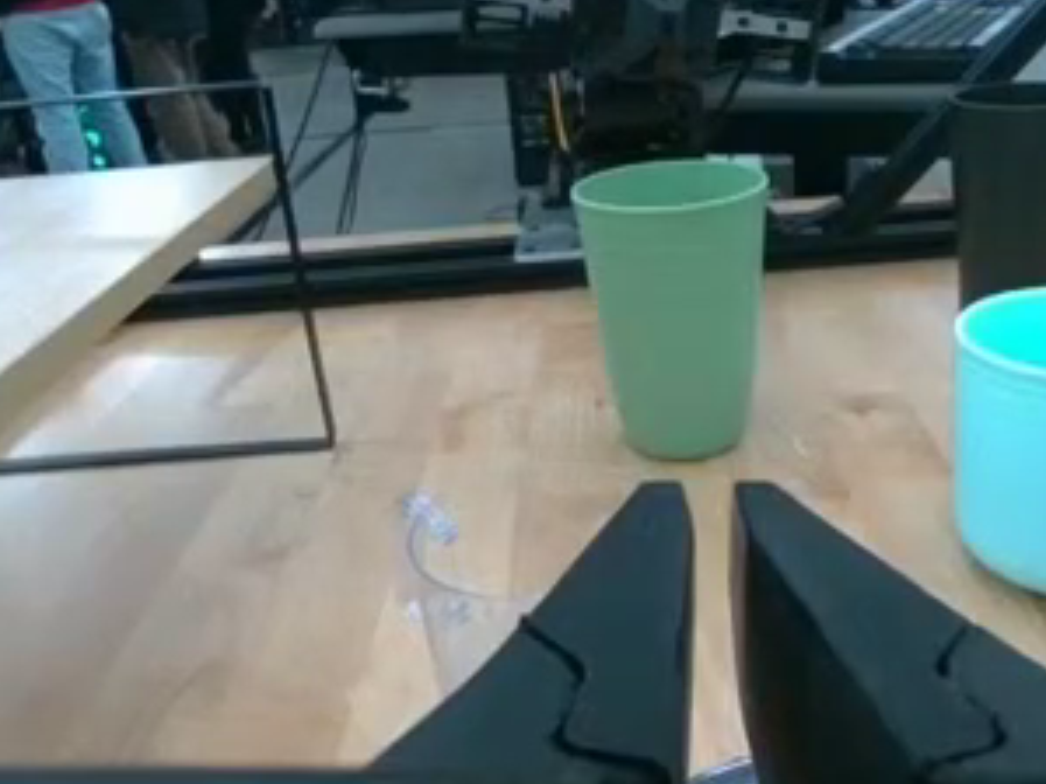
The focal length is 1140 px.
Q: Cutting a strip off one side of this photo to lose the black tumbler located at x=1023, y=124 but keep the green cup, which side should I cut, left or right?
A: Right.
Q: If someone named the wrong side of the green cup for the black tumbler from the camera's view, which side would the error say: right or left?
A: Left.
